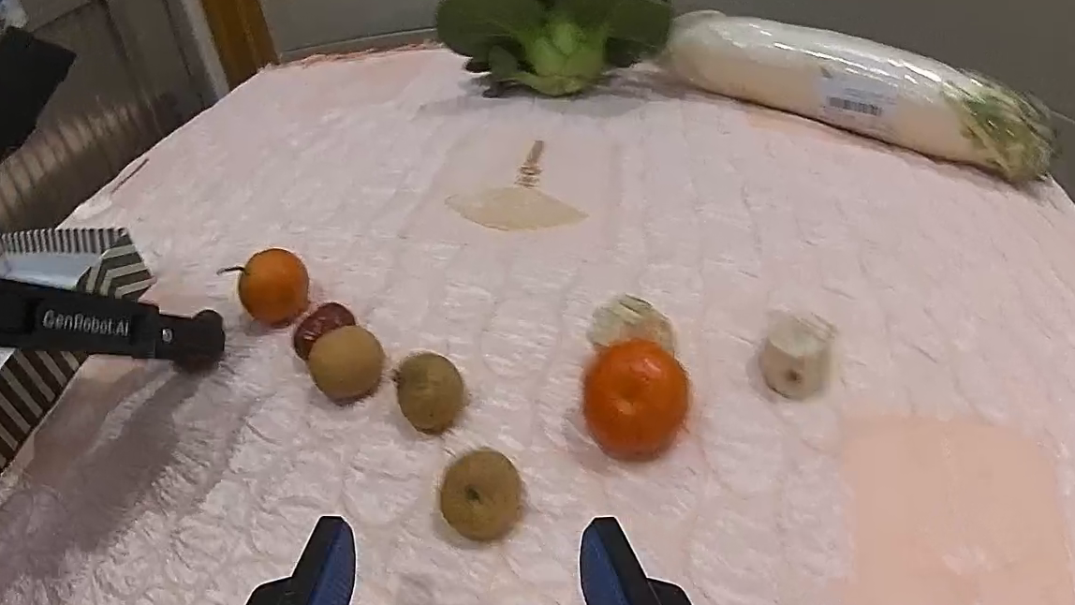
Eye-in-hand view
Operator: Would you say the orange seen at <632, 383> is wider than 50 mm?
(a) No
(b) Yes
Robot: a
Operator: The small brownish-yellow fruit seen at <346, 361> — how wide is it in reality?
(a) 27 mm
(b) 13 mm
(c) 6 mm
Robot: a
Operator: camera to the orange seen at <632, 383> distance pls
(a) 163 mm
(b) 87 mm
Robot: a
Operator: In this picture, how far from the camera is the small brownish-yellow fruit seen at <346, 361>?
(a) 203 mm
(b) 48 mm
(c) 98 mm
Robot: a
